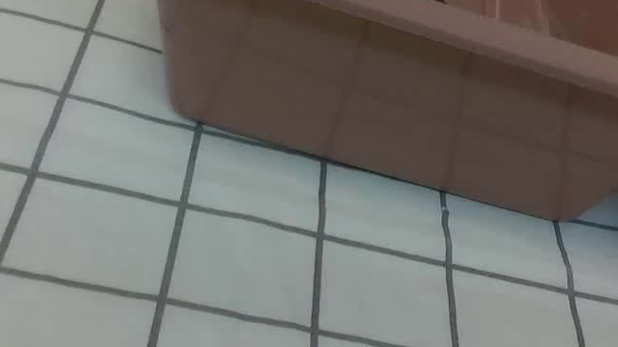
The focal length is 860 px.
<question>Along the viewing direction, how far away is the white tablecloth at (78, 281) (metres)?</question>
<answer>Roughly 0.256 metres.</answer>
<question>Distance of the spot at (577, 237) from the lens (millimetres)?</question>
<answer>I'd say 335 millimetres.</answer>
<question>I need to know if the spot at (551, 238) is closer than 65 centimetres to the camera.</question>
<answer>yes</answer>
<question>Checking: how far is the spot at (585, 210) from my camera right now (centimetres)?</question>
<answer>The spot at (585, 210) sits about 32.5 centimetres away.</answer>
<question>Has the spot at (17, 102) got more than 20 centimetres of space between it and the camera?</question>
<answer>yes</answer>
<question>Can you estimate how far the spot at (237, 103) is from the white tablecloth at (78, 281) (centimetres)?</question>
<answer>That's roughly 8.3 centimetres.</answer>
